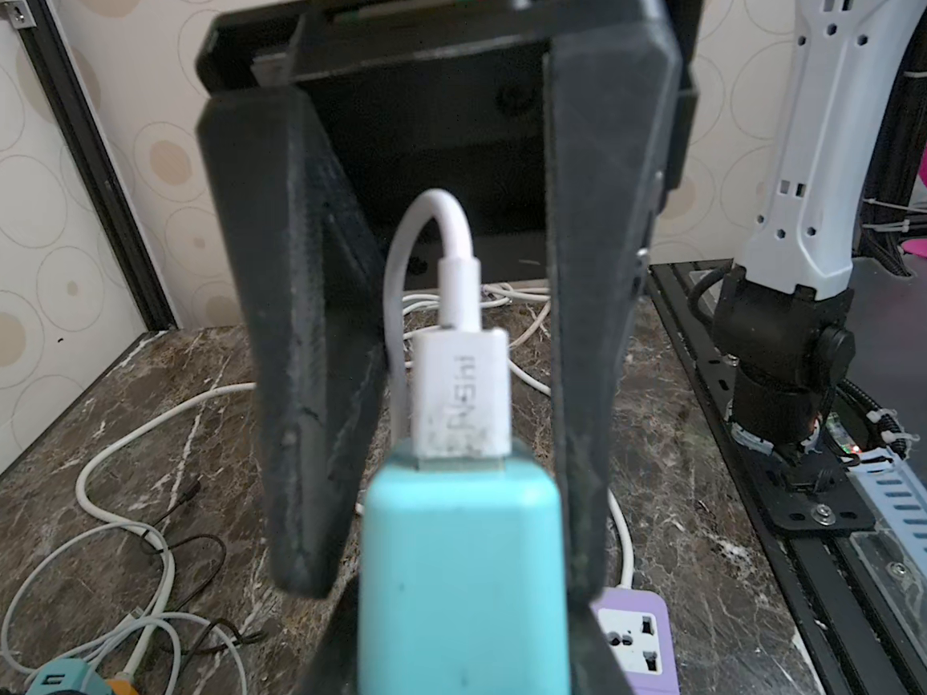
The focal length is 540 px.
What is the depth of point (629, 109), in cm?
8.3
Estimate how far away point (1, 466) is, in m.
0.593
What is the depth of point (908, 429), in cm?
45.6
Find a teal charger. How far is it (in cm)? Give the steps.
Position in the image: (464, 619)
Edges: (359, 609), (565, 609)
Apparent size = 565 - 359 = 206 px
Actual size ≈ 2.5 cm
Depth = focal length × actual size / apparent size = 540 × 2.5 / 206 = 6.6 cm
